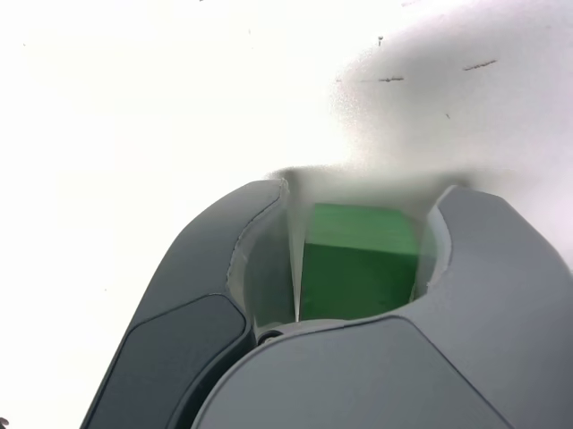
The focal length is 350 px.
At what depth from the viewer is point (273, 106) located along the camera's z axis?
14.4 centimetres

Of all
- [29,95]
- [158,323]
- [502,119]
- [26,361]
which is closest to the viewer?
[158,323]

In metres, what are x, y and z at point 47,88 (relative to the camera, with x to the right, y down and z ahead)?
(-0.107, -0.058, 0.157)

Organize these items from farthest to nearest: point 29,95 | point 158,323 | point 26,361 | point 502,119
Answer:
point 26,361
point 29,95
point 502,119
point 158,323

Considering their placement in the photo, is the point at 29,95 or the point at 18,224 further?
the point at 18,224

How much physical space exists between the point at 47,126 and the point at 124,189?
46mm

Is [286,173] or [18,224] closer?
[286,173]

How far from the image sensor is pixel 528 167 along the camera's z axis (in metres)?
0.138

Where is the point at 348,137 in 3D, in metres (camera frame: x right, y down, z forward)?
(0.027, -0.032, 0.144)

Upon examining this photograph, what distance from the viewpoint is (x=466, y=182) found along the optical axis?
0.473 feet

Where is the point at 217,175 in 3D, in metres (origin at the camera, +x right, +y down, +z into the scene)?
(-0.031, -0.018, 0.161)

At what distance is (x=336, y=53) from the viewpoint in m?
0.132

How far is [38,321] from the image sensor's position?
222 millimetres

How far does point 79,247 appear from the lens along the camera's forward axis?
0.192m

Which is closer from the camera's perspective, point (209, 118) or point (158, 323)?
point (158, 323)

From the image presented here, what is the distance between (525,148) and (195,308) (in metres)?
0.137

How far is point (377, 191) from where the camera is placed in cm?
15.2

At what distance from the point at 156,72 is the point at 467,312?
0.470 ft

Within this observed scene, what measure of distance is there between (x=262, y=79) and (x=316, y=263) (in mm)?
76

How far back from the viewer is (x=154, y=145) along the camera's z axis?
16.0cm

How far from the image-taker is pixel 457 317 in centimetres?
6.1

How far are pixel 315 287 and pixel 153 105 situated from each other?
10.4 cm

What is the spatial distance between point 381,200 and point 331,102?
0.156 feet
